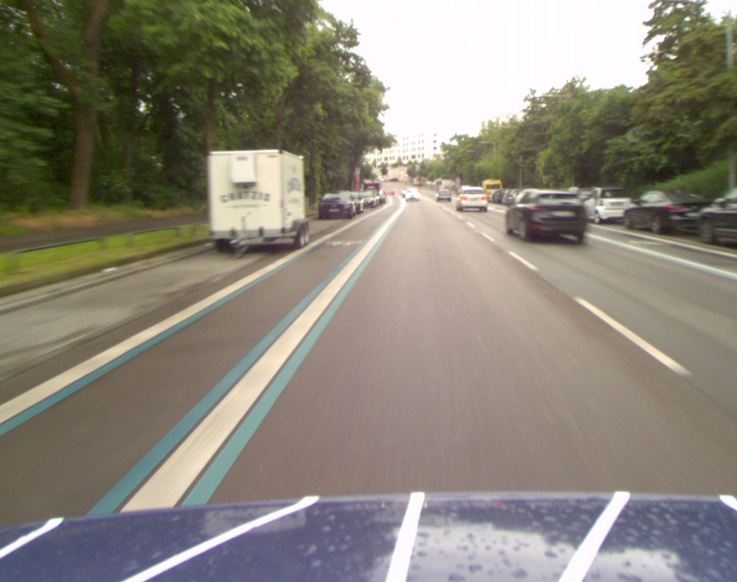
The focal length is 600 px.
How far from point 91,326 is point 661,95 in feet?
69.2

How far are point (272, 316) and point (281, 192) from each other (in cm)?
685

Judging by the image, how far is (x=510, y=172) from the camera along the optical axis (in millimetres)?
74066

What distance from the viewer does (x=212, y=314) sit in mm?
8569

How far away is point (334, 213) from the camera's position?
31577 mm

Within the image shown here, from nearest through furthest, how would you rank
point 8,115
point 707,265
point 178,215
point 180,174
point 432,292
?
point 432,292 → point 707,265 → point 8,115 → point 178,215 → point 180,174

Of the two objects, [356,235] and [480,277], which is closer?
[480,277]

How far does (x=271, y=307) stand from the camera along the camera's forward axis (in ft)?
29.4

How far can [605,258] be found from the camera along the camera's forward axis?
13.0 m

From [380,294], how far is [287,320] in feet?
6.46

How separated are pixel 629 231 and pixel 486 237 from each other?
5.96m

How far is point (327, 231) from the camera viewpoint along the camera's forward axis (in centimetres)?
2295

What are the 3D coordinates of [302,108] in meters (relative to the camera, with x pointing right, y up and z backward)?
(-3.57, 10.23, -32.91)

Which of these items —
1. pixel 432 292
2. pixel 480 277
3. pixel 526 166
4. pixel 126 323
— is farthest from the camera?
pixel 526 166

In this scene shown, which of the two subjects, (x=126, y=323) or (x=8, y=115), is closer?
(x=126, y=323)

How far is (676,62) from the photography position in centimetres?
2888

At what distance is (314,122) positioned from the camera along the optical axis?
3797cm

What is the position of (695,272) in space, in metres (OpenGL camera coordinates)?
(6.20, 0.35, -10.99)

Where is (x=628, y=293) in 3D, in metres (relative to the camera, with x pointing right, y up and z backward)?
(3.89, -0.02, -8.80)

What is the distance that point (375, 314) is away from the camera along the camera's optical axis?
811 cm

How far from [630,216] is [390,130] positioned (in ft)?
147

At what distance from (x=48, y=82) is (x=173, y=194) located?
284 inches
